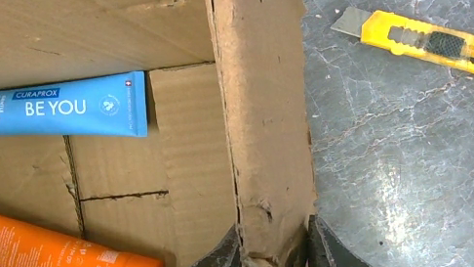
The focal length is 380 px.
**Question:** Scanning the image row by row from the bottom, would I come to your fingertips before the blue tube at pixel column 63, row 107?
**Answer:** yes

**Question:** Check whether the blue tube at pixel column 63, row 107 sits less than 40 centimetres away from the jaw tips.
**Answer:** yes

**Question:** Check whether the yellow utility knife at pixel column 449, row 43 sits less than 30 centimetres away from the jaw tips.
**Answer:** yes

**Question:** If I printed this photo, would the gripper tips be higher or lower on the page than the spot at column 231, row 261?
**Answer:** higher

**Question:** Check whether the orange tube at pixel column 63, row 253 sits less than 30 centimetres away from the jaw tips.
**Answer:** yes

